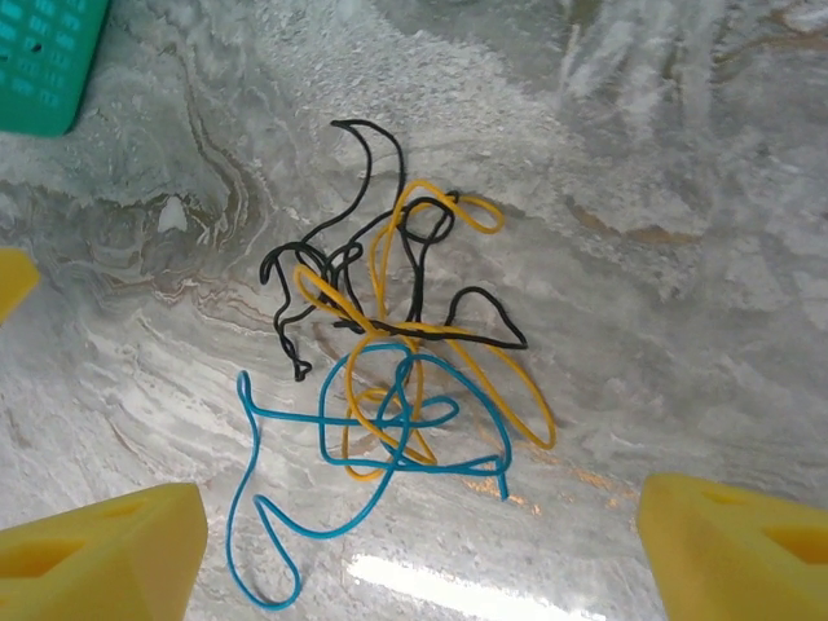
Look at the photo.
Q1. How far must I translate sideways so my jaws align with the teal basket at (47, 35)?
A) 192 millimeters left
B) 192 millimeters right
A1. A

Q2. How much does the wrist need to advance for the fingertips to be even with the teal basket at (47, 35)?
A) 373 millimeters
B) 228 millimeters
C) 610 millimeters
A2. B

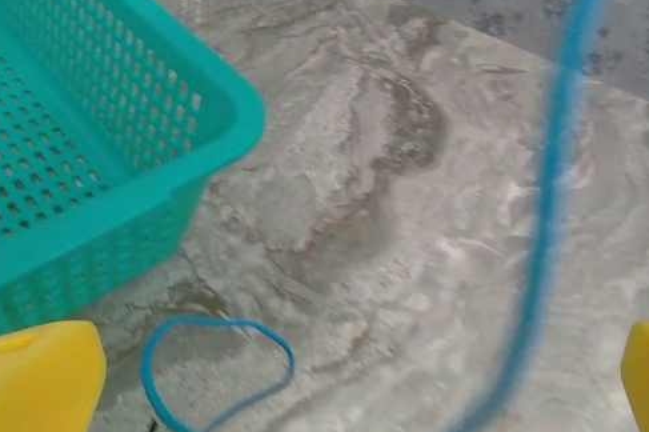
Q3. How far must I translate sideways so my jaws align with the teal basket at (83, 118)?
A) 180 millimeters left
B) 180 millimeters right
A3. A

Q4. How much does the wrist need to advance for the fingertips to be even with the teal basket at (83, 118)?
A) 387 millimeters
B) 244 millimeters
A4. B

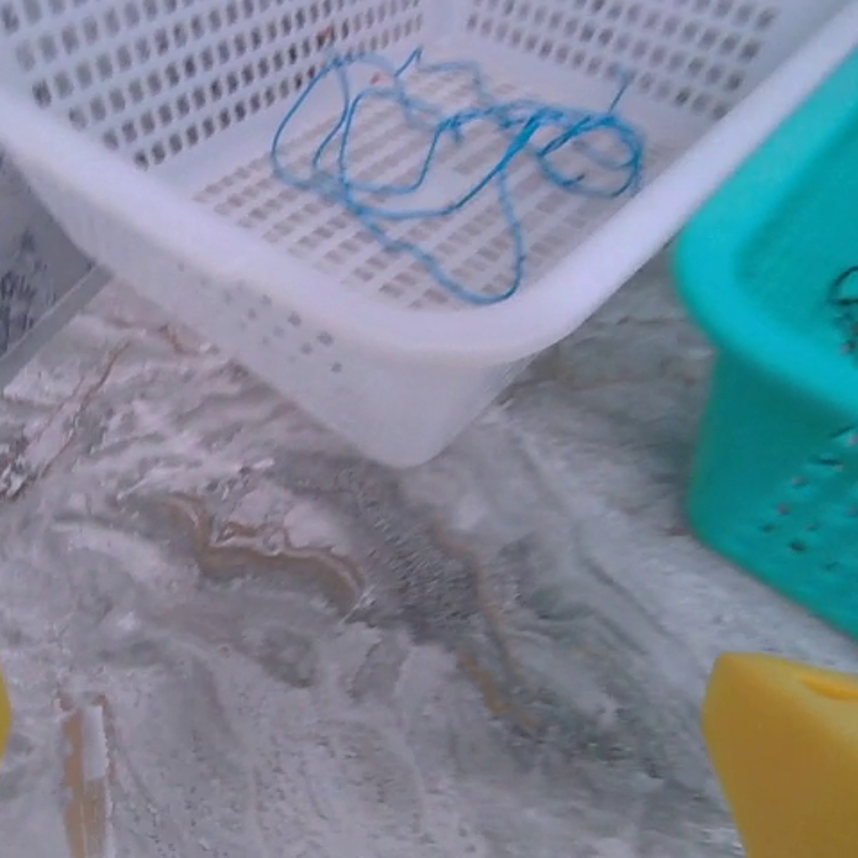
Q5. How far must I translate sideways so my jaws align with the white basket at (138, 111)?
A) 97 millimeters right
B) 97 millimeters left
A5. B

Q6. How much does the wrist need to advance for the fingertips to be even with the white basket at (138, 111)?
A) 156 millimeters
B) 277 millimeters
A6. B

